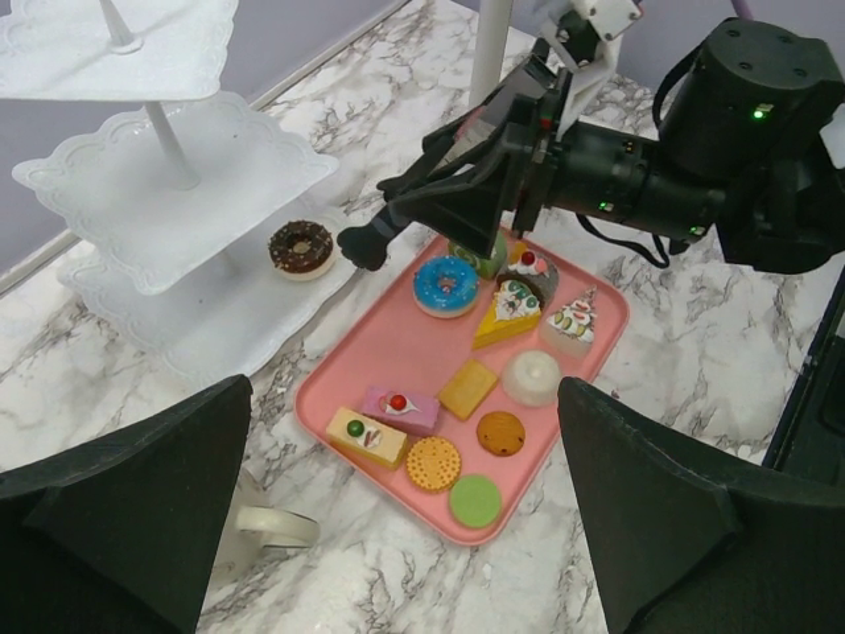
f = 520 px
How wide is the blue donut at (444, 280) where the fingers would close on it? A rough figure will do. approx. 7 cm
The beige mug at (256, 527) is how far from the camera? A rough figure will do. approx. 35 cm
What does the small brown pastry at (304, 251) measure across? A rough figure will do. approx. 7 cm
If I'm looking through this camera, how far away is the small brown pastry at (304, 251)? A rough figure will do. approx. 55 cm
